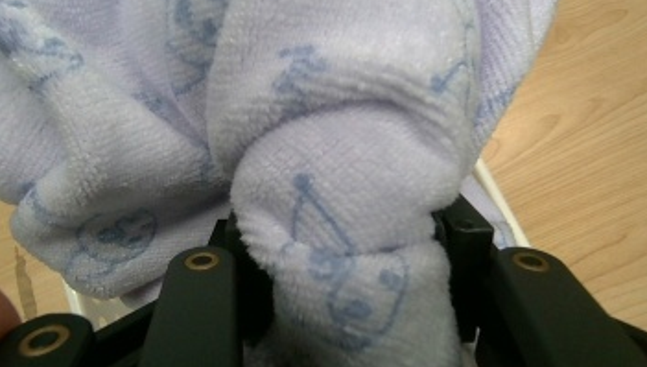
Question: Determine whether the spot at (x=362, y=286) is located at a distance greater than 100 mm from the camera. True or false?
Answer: False

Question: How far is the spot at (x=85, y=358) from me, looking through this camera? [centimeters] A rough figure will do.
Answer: About 6 cm

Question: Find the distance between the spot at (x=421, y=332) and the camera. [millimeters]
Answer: About 66 mm

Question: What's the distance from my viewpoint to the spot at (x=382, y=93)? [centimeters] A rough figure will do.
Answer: About 7 cm

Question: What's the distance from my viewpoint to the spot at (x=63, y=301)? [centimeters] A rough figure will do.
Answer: About 25 cm

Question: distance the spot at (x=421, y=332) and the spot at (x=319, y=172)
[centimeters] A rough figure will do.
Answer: About 3 cm

